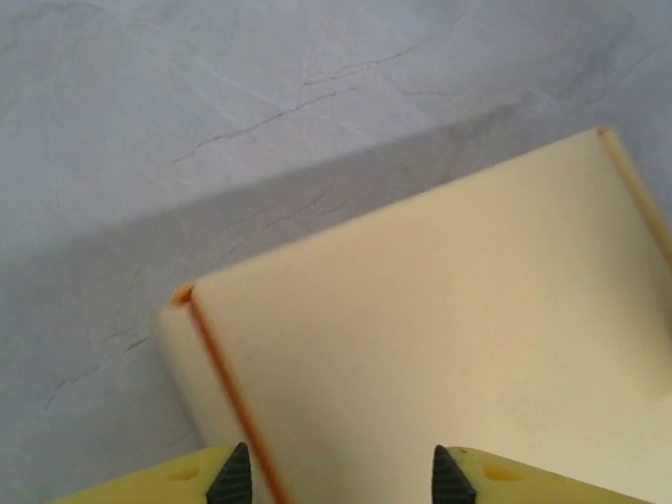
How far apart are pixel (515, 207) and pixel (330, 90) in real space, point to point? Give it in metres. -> Around 0.08 metres
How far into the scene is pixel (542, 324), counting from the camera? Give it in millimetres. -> Around 134 millimetres
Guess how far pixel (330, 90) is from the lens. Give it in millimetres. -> Around 188 millimetres
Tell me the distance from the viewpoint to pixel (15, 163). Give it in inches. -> Around 6 inches
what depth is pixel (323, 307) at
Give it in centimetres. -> Around 12 centimetres
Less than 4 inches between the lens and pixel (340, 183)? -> Nope
